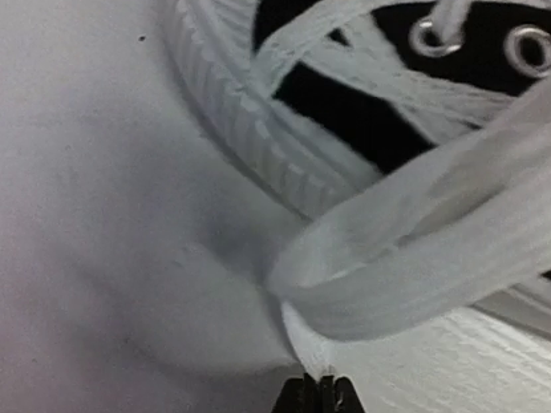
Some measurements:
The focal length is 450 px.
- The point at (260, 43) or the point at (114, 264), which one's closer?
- the point at (260, 43)
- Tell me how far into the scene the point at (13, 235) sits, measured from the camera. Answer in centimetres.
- 12 cm
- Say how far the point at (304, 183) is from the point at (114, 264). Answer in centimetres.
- 6 cm
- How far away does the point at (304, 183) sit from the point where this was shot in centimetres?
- 8 cm
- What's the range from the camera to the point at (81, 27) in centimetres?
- 13 cm
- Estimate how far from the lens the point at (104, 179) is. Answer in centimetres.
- 12 cm
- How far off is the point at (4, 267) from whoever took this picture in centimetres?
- 12 cm
